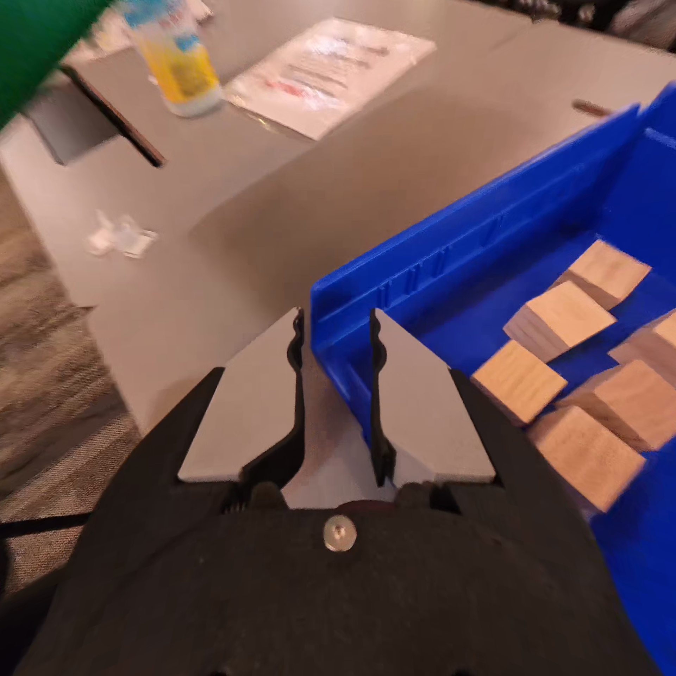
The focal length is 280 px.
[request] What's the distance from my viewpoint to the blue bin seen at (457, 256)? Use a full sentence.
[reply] The blue bin seen at (457, 256) is at a depth of 19.8 cm.
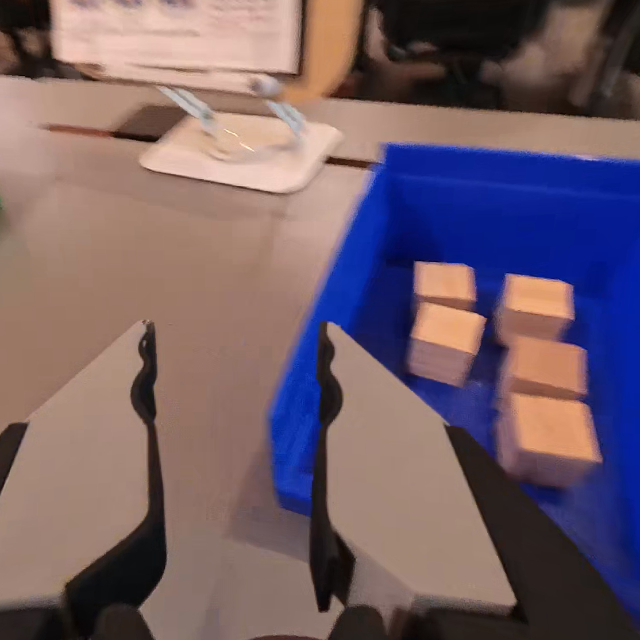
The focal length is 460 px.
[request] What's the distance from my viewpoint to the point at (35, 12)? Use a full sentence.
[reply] The point at (35, 12) is at a depth of 242.2 cm.
